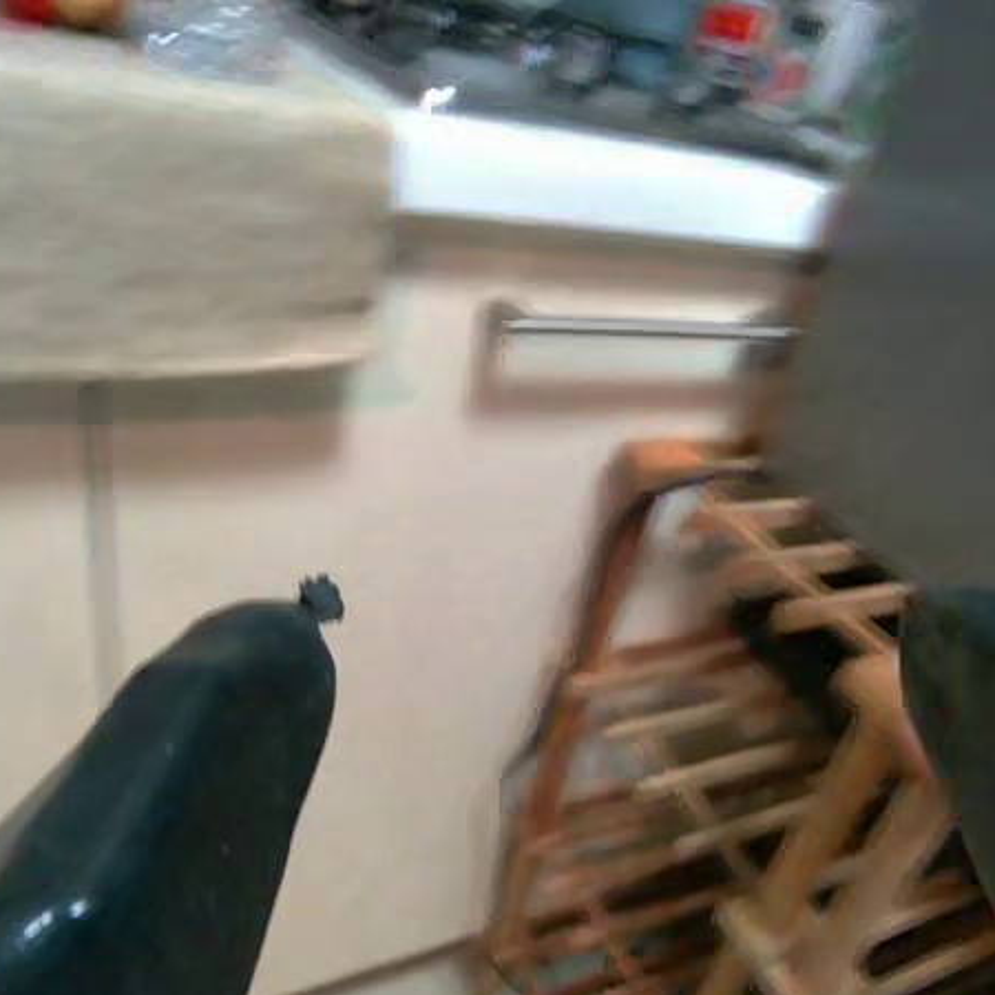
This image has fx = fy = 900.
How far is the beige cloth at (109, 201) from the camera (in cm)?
36.7
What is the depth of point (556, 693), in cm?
65.9
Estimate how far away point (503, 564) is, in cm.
56.6
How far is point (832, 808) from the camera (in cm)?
43.1
